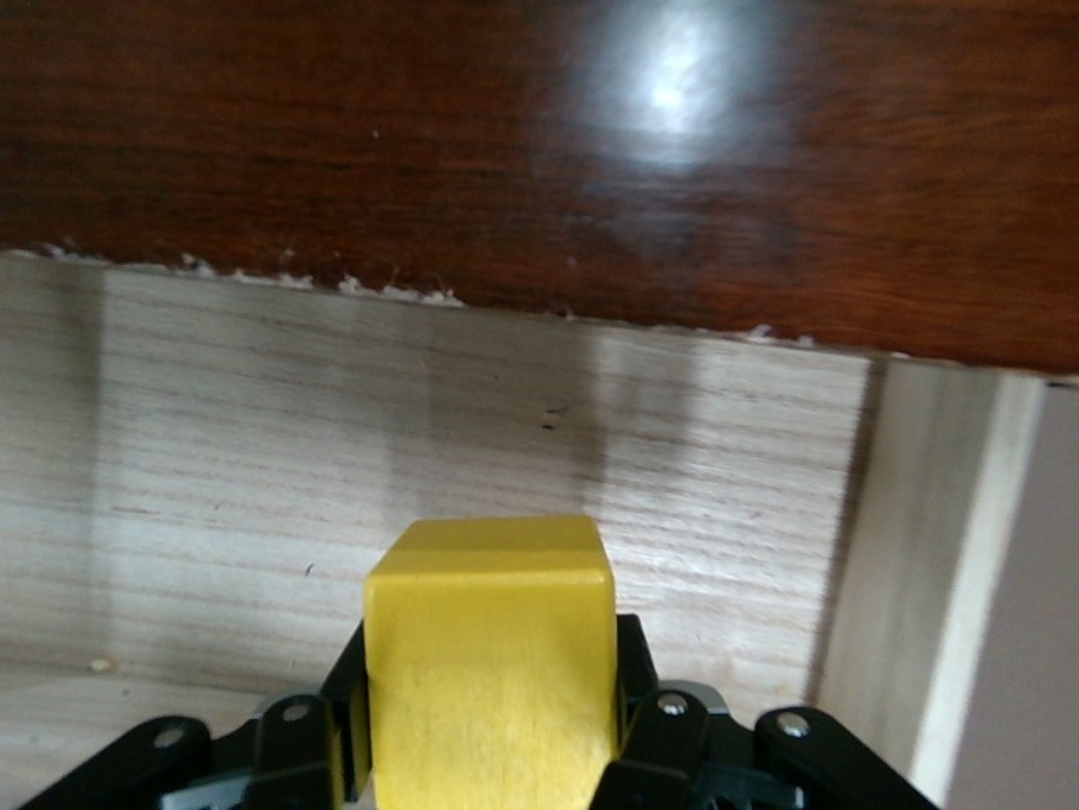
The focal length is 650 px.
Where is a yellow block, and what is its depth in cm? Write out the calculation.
Pixel: (489, 623)
Endpoints: (367, 669), (614, 661)
Size in pixels = sqrt((614 - 367)**2 + (669 - 661)**2) = 247 px
True size ~ 4.9 cm
Depth = focal length * true size / size in pixels = 650 * 4.9 / 247 = 12.9 cm
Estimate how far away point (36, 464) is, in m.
0.21
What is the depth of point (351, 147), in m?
0.11
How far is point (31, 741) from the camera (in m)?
0.21
